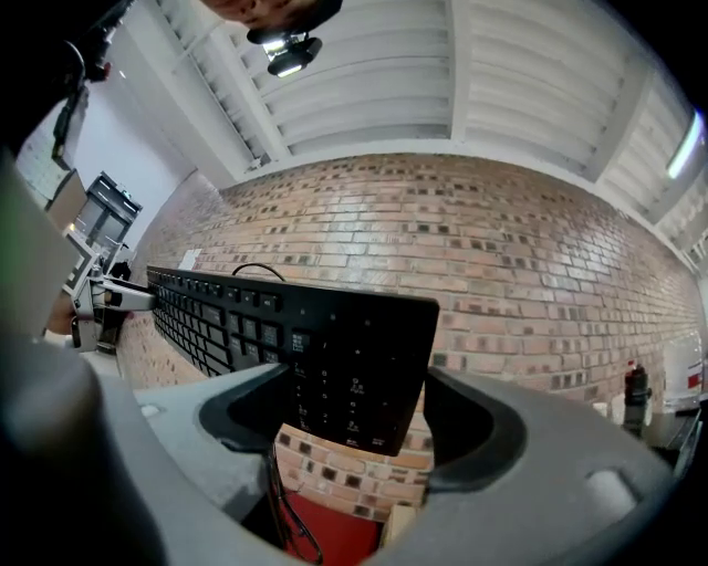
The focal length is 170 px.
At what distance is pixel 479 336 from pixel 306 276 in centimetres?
62.8

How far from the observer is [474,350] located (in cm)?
40.9

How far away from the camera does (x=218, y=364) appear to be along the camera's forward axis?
110 millimetres

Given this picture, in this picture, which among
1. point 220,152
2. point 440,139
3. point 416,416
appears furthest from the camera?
point 220,152

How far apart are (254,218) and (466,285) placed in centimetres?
116.0

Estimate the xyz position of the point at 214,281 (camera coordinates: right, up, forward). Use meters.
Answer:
(-0.107, 0.003, 0.106)

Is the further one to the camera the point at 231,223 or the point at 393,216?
the point at 231,223

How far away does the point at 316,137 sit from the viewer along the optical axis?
4.064 feet

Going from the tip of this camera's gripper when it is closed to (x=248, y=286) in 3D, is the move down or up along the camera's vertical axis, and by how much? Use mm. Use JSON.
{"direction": "up", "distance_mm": 52}

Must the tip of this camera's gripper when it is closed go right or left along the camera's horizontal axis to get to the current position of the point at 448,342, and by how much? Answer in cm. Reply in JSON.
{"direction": "right", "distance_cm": 28.3}

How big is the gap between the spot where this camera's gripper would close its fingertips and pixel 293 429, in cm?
54.8

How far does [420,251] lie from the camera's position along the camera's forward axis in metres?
0.576

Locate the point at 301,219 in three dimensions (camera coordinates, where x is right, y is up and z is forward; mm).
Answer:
(-268, 337, 794)

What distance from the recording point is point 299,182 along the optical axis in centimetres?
97.3

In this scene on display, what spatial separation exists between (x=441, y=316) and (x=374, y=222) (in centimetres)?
45.5

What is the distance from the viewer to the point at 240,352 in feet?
0.336

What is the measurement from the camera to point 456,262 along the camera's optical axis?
1.738ft

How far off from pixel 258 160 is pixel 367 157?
119.1 cm

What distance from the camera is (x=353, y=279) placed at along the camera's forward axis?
1.936 feet

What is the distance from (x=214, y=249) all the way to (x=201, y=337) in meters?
1.173

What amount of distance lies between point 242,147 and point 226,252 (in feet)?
4.503

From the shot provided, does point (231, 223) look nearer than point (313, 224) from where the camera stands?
No

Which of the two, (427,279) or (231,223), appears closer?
(427,279)

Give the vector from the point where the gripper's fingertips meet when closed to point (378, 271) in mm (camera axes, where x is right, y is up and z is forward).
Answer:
(93, 104, 474)

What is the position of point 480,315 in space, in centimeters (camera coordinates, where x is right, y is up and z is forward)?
(39.1, -9.2, 44.2)

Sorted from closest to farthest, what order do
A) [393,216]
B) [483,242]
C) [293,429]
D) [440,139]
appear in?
[293,429] < [483,242] < [393,216] < [440,139]

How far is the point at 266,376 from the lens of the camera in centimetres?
7.1
